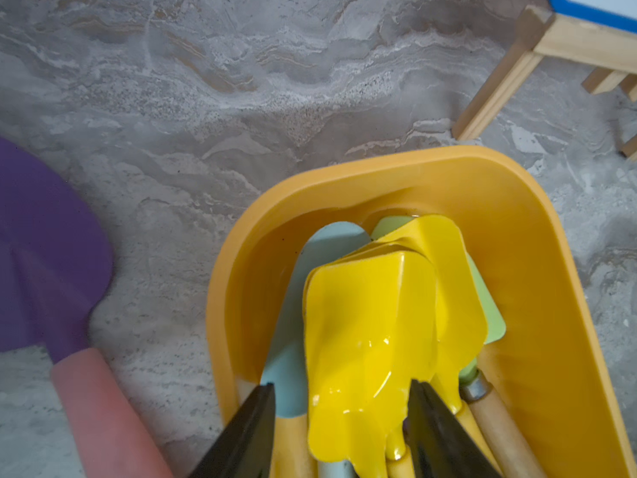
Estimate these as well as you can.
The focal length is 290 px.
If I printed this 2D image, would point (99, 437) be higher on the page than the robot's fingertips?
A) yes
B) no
B
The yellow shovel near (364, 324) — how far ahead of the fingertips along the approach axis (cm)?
1.5 cm.
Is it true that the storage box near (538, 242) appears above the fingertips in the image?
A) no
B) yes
B
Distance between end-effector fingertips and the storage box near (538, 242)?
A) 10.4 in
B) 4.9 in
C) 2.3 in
B
